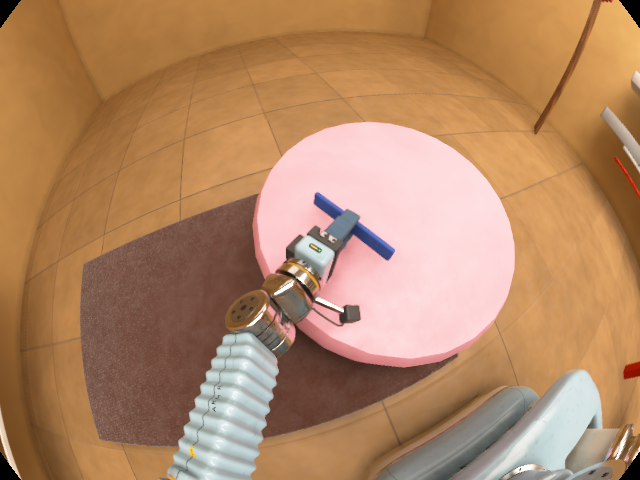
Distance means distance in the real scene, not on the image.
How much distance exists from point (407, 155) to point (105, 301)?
107.7cm

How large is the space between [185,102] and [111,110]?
1.21 metres

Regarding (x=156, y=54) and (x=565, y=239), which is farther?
(x=156, y=54)

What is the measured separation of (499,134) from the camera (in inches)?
39.99

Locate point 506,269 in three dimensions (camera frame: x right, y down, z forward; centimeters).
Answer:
(43.3, 6.9, 41.2)

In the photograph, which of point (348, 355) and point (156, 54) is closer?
point (348, 355)

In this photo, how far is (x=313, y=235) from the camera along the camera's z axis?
317 mm

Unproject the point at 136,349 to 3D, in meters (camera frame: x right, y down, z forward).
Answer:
(-0.544, 0.324, 0.478)

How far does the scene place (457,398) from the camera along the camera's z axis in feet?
1.46

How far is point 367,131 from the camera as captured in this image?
61.4 cm

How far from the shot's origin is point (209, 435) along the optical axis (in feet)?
0.42

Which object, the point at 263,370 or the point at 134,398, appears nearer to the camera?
the point at 263,370

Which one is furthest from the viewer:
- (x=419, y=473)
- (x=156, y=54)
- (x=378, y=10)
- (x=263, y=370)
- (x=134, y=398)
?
(x=378, y=10)

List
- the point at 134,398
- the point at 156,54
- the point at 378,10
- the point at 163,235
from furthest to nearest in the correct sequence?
the point at 378,10 → the point at 156,54 → the point at 163,235 → the point at 134,398

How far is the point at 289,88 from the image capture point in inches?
44.53

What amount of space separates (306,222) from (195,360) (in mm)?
458

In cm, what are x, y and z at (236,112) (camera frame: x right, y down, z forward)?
(-43.1, -65.9, 101.6)

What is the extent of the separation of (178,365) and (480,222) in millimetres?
858

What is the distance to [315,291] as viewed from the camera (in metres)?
0.30

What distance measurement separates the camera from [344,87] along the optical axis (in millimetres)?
1138

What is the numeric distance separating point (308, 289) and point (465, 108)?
1568mm

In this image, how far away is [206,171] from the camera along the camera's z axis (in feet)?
2.66

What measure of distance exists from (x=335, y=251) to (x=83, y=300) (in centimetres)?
97.1
